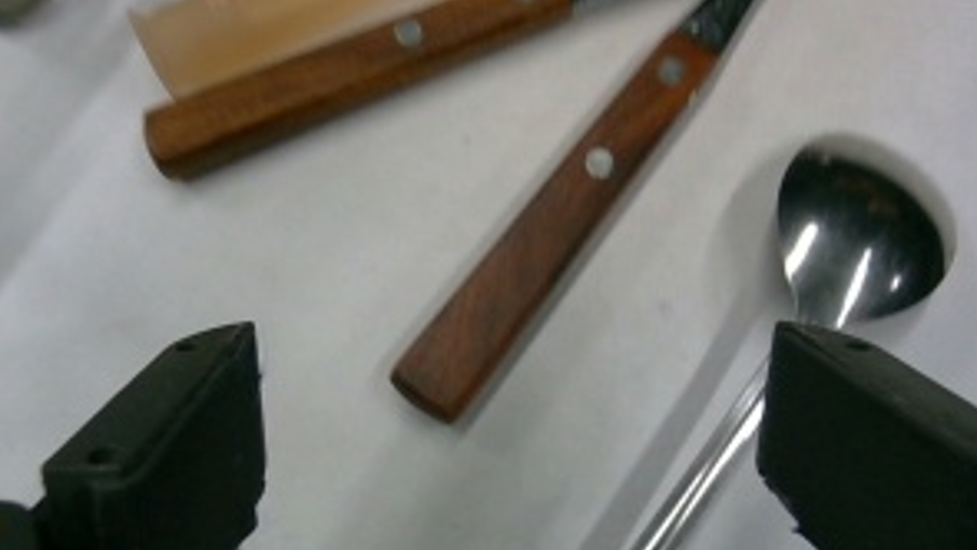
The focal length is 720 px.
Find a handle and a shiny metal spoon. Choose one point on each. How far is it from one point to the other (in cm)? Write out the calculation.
Handle: pixel (448, 362), depth ≈ 14.0 cm
Shiny metal spoon: pixel (859, 233), depth ≈ 14.2 cm
Offset across the image ≈ 8.5 cm
Depth offset = 14.2 − 14.0 = 0.2 cm
Straight-line distance = √(offset across the image² + depth offset²) = √(8.5² + 0.2²) = 8.5 cm
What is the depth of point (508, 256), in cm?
14.5
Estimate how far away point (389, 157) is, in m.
0.161
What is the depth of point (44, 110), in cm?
16.6
